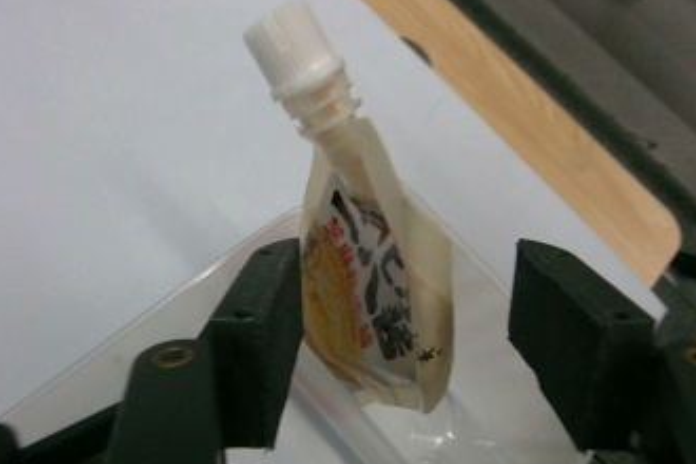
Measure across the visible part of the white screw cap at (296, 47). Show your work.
Actual size ~ 1.6 cm
Edges: (259, 66), (323, 34)
Size in the image = sqrt((323 - 259)**2 + (66 - 34)**2) = 72 px
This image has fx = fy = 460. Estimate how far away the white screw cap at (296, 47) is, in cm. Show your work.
Distance from the camera = focal length * actual size / size in the image = 460 * 1.6 / 72 = 10.2 cm
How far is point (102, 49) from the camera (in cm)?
27.0
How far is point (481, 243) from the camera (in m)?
0.281
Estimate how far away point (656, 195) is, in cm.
119.4
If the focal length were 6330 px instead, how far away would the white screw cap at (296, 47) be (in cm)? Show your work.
Distance from the camera = focal length * actual size / size in the image = 6330 * 1.6 / 72 = 140.7 cm
